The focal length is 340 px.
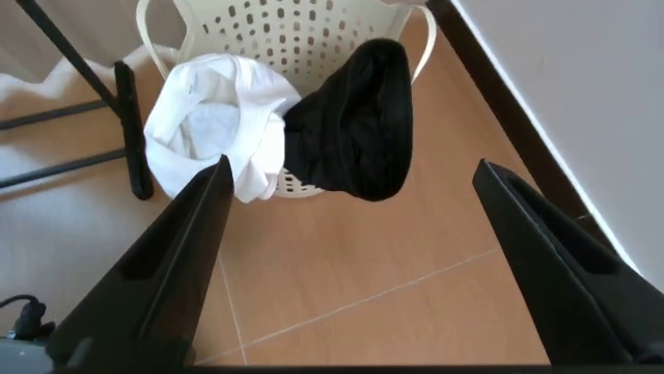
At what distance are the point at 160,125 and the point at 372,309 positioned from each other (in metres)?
0.542

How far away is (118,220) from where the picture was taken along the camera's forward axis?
30.56 inches

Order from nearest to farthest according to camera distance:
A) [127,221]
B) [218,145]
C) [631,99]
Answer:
[218,145], [631,99], [127,221]

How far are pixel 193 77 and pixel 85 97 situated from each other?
60.6 centimetres

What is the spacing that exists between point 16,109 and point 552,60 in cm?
134.7

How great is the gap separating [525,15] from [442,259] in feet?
2.039

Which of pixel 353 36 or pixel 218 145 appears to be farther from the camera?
pixel 353 36

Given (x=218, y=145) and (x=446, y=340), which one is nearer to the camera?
(x=218, y=145)

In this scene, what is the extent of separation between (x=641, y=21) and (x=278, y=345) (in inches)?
35.66

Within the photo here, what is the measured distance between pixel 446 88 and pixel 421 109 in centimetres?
12.0

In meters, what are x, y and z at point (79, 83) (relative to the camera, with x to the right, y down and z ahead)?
(-0.692, -0.286, 0.918)

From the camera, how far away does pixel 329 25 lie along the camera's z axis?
0.743 m

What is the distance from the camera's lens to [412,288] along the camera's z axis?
74.7 centimetres

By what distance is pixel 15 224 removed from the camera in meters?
0.752

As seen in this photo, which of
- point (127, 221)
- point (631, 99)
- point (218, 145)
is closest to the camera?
point (218, 145)

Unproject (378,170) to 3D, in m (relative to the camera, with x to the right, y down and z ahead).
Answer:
(0.071, -0.024, 0.498)

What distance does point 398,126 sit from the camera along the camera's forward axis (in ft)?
1.588

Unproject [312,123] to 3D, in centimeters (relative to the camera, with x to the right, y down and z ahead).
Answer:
(-2.6, -9.5, 50.2)

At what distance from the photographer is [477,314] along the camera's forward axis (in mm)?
733

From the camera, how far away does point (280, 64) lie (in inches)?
32.67

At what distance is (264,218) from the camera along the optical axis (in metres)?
0.800

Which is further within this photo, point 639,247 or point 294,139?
point 639,247

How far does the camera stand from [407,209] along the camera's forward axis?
2.725 feet
